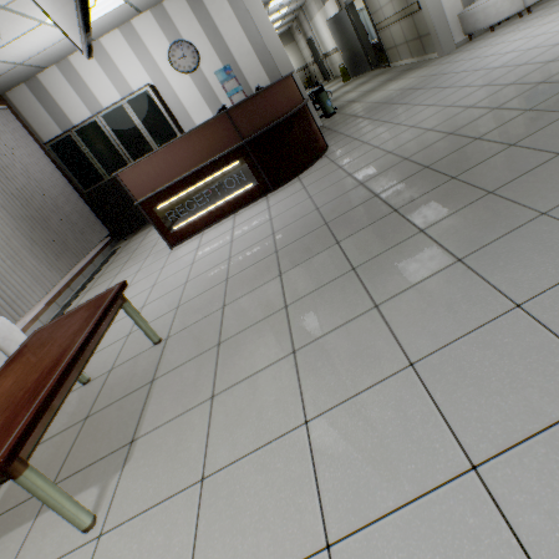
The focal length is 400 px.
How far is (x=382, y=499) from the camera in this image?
1.27 meters

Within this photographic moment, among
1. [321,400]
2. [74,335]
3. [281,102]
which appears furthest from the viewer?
[281,102]

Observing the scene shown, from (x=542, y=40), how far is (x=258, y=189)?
4.31 meters

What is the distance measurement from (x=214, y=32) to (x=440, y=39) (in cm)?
456

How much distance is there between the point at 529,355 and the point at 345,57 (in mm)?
14453

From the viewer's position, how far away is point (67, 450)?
104 inches

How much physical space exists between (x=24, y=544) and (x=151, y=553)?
886 mm

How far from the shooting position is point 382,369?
170cm

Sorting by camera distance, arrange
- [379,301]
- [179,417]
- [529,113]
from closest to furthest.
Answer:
[379,301], [179,417], [529,113]

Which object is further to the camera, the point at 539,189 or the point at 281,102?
the point at 281,102

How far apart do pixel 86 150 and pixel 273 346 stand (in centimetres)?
702

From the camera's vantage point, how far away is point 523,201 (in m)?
2.10

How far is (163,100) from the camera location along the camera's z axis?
7819 millimetres

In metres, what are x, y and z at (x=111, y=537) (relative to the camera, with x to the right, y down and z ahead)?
(-0.68, 1.06, 1.83)

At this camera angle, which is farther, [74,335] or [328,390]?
[74,335]

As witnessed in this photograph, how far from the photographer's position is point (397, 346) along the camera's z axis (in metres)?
1.76

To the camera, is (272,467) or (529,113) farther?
(529,113)

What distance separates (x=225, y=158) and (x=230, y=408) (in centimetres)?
384

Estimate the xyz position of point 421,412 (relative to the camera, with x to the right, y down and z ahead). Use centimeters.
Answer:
(52, 48, 143)

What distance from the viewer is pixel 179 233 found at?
5568 mm

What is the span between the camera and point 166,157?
16.8 ft

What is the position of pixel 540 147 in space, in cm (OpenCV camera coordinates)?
(179, -90, 248)

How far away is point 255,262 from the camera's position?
3573mm
